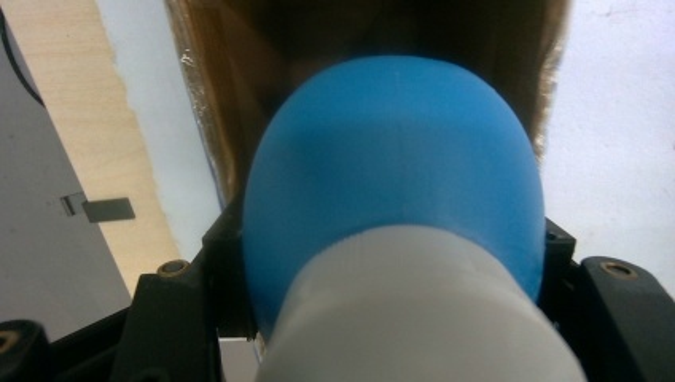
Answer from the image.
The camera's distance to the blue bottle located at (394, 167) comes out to 77 mm.
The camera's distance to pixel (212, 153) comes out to 101 mm.
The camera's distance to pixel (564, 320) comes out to 88 mm.
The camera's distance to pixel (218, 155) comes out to 101 mm.
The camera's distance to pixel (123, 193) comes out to 302 mm.
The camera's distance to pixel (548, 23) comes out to 86 mm.
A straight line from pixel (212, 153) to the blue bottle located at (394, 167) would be 55 mm long.
